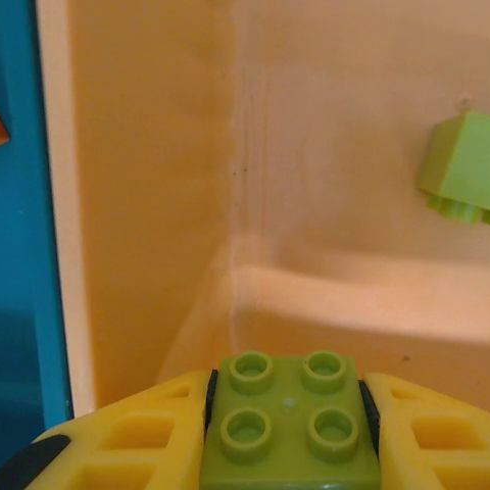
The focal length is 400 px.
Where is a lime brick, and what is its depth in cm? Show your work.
Location: (288, 428)
Endpoints: (211, 420), (365, 420)
Apparent size = 365 - 211 = 154 px
True size ~ 2.7 cm
Depth = focal length * true size / apparent size = 400 * 2.7 / 154 = 7.0 cm
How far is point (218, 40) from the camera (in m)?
0.113
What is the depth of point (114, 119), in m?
0.078
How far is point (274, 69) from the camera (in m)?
0.119
